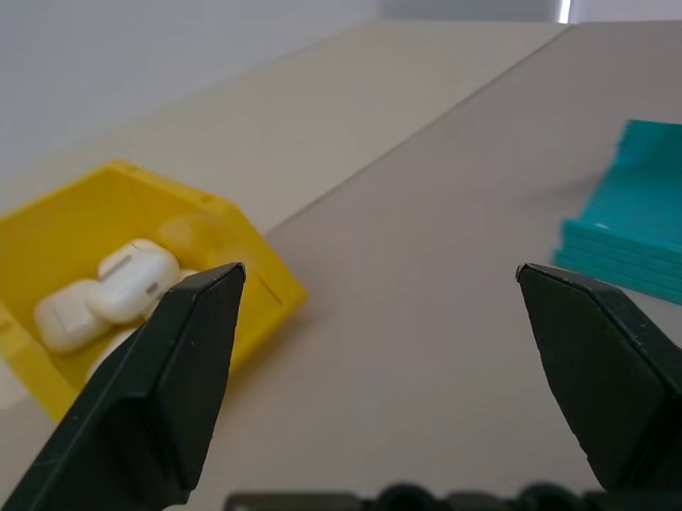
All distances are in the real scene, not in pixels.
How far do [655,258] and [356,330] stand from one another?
15.6 cm

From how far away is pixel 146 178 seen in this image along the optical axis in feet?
0.805

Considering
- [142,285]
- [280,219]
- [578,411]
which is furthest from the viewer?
[280,219]

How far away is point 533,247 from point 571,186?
76 mm

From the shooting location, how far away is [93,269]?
280 mm

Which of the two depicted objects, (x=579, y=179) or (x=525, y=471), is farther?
(x=579, y=179)

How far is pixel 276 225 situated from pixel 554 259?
194 mm

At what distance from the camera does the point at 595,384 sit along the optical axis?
0.072 metres

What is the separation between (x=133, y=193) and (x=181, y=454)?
0.233 meters

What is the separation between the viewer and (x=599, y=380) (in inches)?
2.82

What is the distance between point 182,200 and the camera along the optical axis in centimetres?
22.2

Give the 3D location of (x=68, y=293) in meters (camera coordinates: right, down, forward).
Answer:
(-0.167, 0.022, 0.255)

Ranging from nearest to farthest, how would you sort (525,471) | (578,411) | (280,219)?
(578,411)
(525,471)
(280,219)

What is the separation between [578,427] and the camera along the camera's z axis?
0.077m

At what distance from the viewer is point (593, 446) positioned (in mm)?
73

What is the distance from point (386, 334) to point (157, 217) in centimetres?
15.4

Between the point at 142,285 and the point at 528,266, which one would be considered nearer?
the point at 528,266

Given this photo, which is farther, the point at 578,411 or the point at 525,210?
the point at 525,210

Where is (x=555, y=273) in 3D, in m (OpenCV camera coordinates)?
(0.047, 0.003, 0.091)

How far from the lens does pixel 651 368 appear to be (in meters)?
0.061

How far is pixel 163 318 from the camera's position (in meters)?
0.071

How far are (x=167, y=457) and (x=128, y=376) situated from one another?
0.047 feet

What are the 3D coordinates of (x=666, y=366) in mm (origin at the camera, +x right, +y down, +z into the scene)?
(48, 16, 61)
